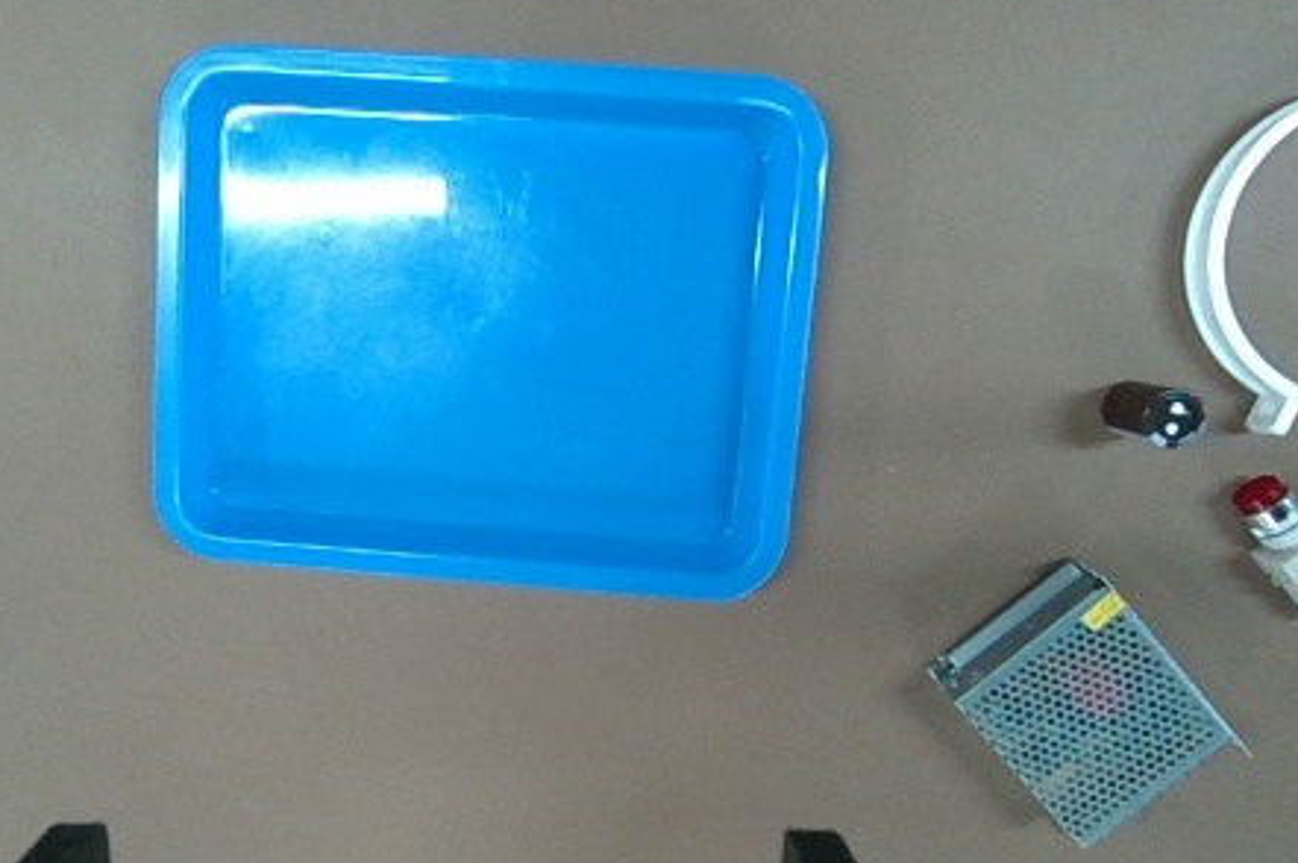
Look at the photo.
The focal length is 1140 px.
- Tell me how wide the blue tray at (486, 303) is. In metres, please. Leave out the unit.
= 0.333
